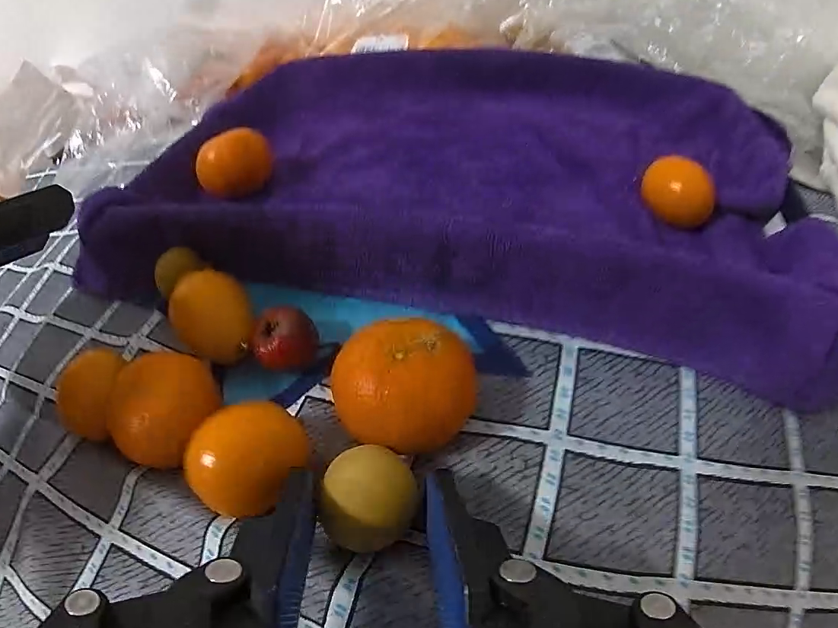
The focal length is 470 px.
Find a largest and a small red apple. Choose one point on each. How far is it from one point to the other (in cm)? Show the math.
Largest: at (403, 384), depth ≈ 12.1 cm
Small red apple: at (285, 336), depth ≈ 15.4 cm
Offset across the image ≈ 3.9 cm
Depth offset = 15.4 - 12.1 = 3.3 cm
Total distance = sqrt(offset across the image^2 + depth offset^2) = sqrt(3.9^2 + 3.3^2) = 5.1 cm
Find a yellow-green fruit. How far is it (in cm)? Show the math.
Pixel: (367, 498)
Edges: (370, 445), (370, 553)
Span in pixels = 553 - 445 = 108 px
Actual span ≈ 2.7 cm
Distance from the camera = focal length * actual span / span in pixels = 470 * 2.7 / 108 = 11.8 cm
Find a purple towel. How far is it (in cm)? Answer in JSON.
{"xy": [476, 165], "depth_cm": 21.9}
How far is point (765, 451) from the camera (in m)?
0.107
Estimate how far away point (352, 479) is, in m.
0.111
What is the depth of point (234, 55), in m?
0.342
